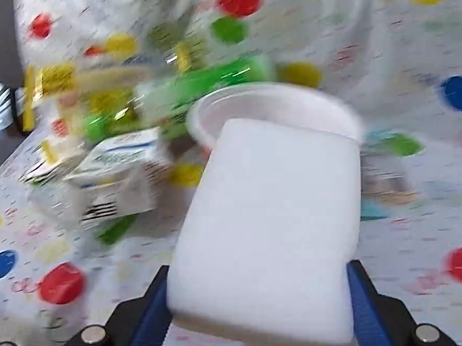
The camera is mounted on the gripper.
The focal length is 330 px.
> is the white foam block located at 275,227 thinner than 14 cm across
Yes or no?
Yes
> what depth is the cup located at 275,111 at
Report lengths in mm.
Roughly 323 mm
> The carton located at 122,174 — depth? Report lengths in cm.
Roughly 21.6 cm
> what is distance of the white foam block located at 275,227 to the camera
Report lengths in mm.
Roughly 126 mm
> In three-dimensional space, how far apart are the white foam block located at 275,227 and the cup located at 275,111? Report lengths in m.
Roughly 0.220 m
